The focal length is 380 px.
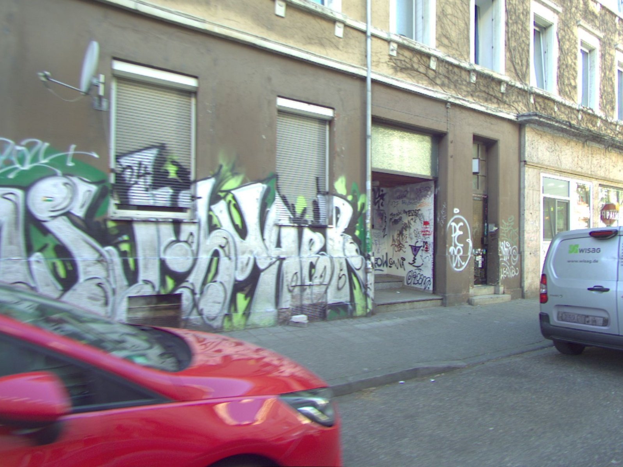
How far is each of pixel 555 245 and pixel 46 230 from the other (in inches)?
270

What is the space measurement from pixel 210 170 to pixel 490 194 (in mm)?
7152

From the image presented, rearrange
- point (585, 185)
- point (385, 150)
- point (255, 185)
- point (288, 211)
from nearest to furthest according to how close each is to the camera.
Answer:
point (255, 185)
point (288, 211)
point (385, 150)
point (585, 185)

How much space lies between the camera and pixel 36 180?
15.2 feet

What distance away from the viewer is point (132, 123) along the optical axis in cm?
535

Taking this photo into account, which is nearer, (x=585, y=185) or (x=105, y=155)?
(x=105, y=155)

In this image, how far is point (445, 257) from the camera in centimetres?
854

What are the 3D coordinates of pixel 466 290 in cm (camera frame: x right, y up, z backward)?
(353, -125, -884)

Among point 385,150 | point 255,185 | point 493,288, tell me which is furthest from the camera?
point 493,288

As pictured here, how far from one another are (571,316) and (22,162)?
23.6 ft

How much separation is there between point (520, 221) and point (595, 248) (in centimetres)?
529

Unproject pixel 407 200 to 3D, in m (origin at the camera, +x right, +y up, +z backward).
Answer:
(2.35, 0.78, -9.48)

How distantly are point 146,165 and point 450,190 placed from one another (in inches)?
249

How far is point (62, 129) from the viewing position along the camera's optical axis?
4736 millimetres

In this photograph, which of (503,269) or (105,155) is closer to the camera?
(105,155)

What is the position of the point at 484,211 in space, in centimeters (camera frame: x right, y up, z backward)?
(434, 54, -973)

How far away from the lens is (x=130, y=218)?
5157 mm

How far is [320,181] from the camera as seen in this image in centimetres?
705

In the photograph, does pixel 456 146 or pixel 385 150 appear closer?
pixel 385 150

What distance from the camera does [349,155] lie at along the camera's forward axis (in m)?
7.17

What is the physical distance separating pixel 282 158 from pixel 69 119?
318 cm

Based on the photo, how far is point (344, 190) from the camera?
7113 mm

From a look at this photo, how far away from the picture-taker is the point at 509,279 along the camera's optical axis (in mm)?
9854
